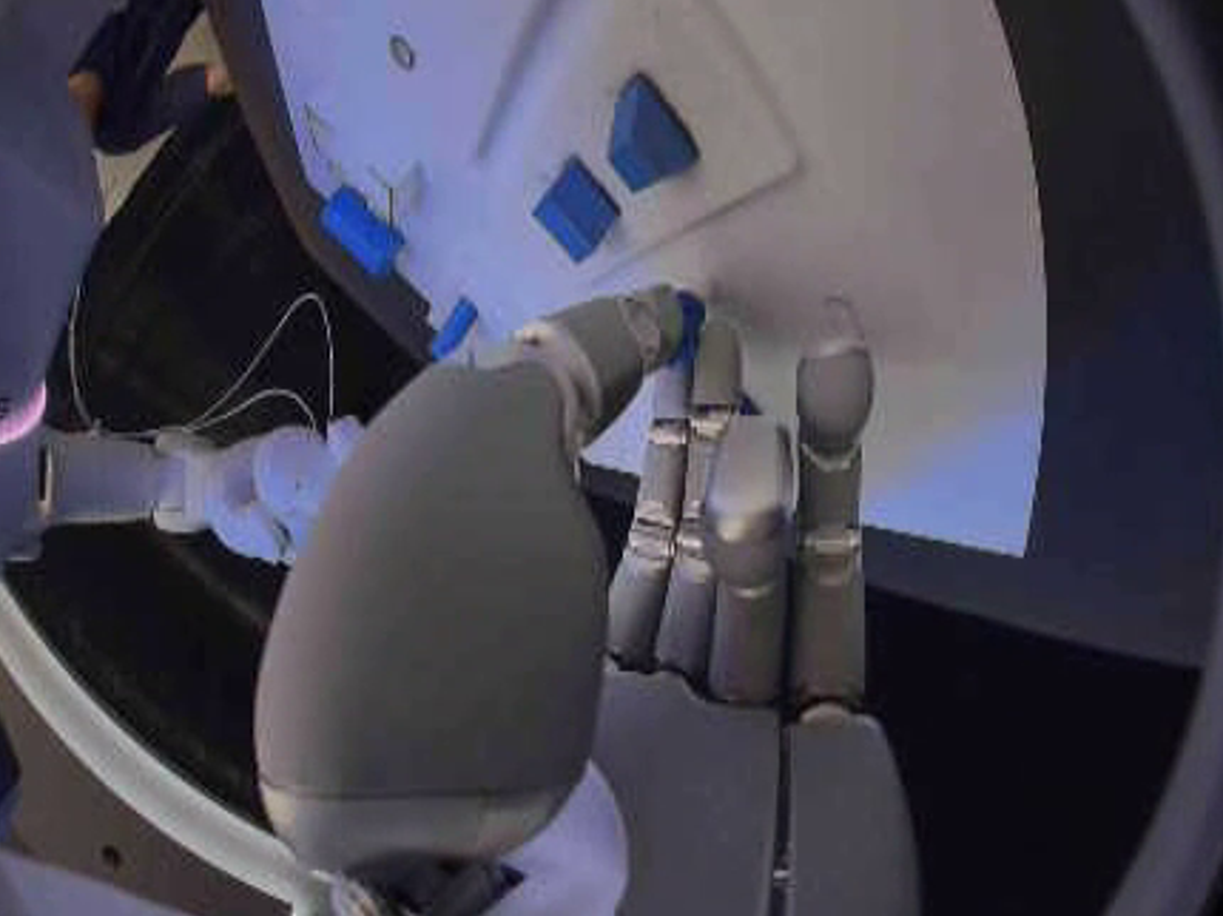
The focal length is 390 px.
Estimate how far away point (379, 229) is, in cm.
25.4
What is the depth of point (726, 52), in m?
0.064
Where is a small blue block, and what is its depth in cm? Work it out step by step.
Location: (647, 146)
Edges: (618, 105), (669, 174)
Size in pixels = sqrt((669 - 618)**2 + (174 - 105)**2) = 86 px
True size ~ 1.9 cm
Distance = focal length * true size / size in pixels = 390 * 1.9 / 86 = 8.6 cm
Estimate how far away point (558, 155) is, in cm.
11.9
